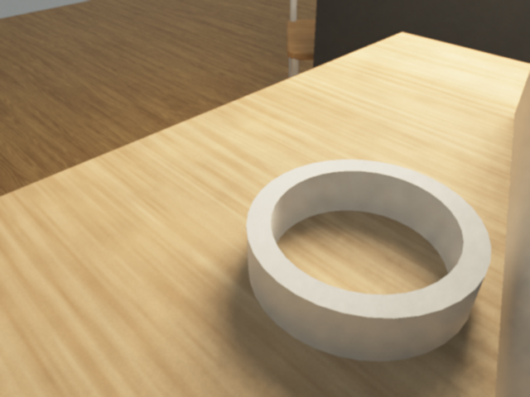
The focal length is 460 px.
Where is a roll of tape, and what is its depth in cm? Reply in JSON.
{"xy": [359, 313], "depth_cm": 14.9}
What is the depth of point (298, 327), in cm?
16.5
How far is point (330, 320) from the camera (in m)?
0.15
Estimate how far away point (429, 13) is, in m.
1.14
